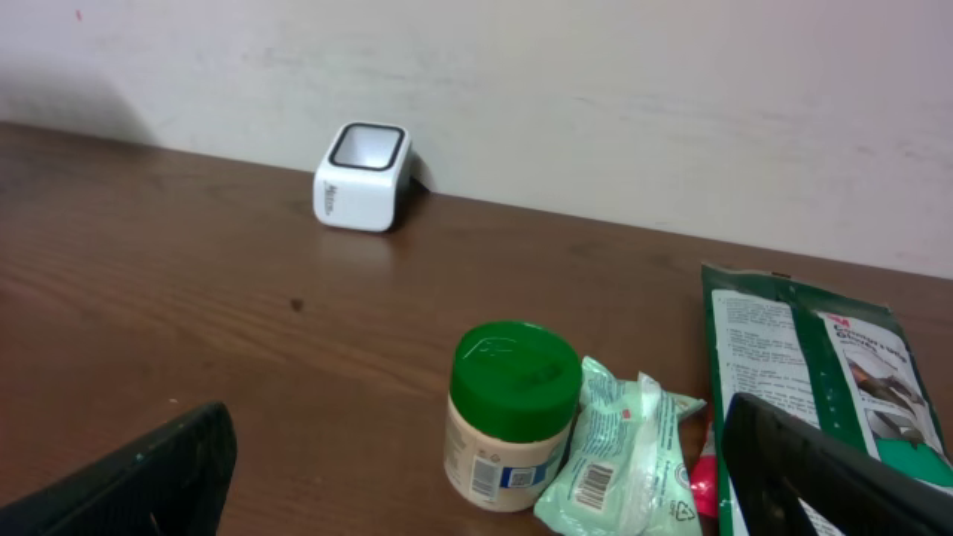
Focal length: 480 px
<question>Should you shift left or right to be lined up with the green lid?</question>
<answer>Right.</answer>
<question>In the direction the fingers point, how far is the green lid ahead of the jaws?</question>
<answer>12.1 cm.</answer>
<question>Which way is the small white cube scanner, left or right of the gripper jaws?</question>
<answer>Left.</answer>
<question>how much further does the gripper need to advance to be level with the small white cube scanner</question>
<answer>42.4 cm.</answer>
